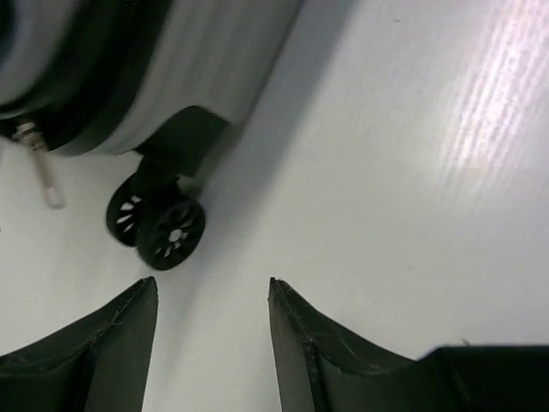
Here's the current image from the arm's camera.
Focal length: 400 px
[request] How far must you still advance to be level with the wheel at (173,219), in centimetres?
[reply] Roughly 9.4 cm.
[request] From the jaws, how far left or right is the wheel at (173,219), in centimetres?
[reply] 2.9 cm to the left.
